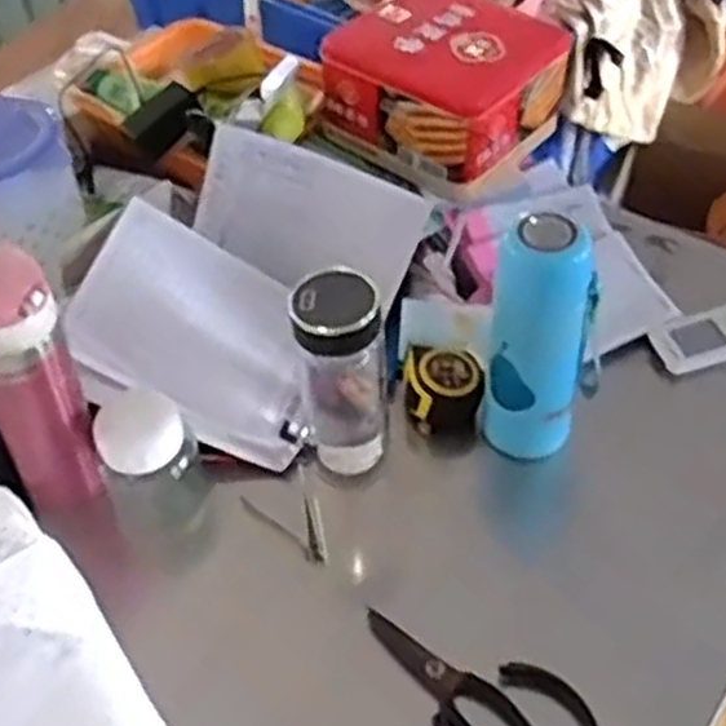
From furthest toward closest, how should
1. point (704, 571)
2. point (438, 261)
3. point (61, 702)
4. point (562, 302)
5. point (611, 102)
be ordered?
point (611, 102), point (438, 261), point (704, 571), point (562, 302), point (61, 702)

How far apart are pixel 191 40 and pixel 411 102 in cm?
38.6

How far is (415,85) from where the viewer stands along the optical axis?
2.860 feet

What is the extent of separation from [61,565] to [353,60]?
545 mm

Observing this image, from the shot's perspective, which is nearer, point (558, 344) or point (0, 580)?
point (0, 580)

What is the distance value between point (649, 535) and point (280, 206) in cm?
42.6

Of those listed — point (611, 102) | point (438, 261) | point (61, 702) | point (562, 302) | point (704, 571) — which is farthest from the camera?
point (611, 102)

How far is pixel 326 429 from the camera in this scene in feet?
2.509

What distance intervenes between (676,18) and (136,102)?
87.6 cm

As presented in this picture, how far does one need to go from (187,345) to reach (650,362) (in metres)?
0.398

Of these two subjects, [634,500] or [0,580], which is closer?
[0,580]

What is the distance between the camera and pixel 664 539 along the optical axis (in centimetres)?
82.6

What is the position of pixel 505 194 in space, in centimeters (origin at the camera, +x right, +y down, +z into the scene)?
(13.7, -16.2, 93.1)

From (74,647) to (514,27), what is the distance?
27.73 inches

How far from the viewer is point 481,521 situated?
84.7 cm

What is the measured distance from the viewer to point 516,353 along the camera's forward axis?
2.412 ft

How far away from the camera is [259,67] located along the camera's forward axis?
3.327 feet

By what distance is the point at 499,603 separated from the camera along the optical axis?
2.808ft

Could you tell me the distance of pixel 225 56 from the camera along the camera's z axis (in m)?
1.003

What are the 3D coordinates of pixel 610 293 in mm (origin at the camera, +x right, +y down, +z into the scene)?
(222, -63, 883)

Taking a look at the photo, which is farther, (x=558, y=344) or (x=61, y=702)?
(x=558, y=344)

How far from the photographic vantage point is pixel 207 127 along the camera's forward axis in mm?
889

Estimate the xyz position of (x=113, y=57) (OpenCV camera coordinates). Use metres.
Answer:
(-0.261, -0.318, 0.998)
